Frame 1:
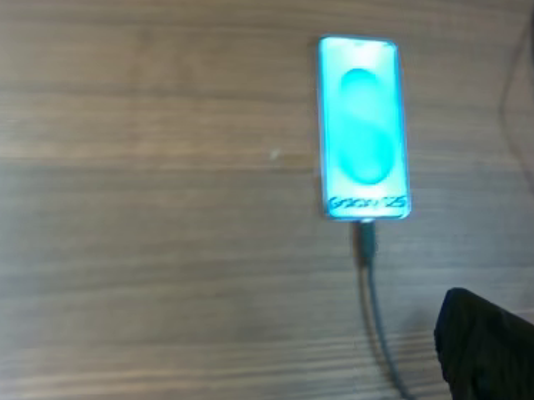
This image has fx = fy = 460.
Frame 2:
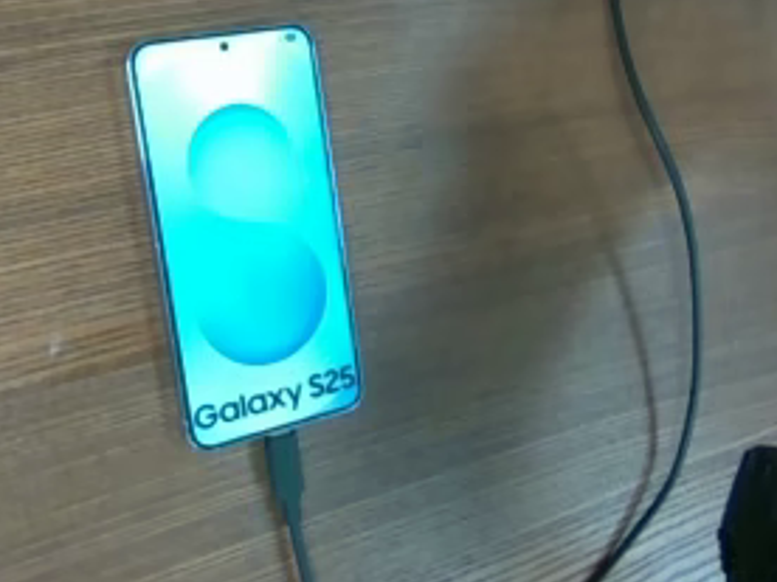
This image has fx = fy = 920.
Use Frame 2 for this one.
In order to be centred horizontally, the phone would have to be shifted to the right.
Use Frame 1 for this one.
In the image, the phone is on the right.
